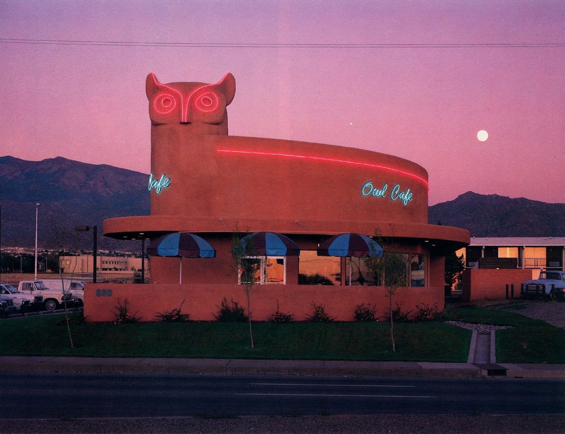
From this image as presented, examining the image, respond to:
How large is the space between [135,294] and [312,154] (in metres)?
11.1

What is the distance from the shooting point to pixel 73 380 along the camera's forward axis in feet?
52.0

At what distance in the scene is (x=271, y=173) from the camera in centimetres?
3034

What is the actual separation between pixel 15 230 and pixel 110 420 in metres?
71.1

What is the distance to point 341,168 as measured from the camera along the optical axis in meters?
31.6

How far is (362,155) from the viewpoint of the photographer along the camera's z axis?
3231 centimetres

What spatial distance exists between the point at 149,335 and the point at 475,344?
11.9 meters

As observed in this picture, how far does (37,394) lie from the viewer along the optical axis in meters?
13.1

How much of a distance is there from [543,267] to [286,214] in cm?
5568

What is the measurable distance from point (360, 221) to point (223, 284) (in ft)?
26.0

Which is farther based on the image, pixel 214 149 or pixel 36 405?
pixel 214 149

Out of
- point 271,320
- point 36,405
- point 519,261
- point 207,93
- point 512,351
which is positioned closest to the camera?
point 36,405

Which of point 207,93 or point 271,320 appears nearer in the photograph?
point 271,320

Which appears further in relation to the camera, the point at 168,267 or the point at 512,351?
the point at 168,267

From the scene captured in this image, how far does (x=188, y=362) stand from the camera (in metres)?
18.9

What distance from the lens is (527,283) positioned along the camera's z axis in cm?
4116

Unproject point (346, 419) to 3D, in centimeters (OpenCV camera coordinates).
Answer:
(106, 338, 1042)

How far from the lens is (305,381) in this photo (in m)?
16.3

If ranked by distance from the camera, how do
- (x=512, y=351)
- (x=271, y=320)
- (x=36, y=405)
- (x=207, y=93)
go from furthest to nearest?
(x=207, y=93) → (x=271, y=320) → (x=512, y=351) → (x=36, y=405)

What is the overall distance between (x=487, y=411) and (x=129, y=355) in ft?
40.2

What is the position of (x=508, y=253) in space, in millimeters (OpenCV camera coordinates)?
(28095, 4574, 77500)

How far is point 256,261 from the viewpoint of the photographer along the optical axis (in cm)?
2422

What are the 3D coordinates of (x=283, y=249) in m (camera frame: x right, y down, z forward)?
(0.05, 1.36, 26.28)
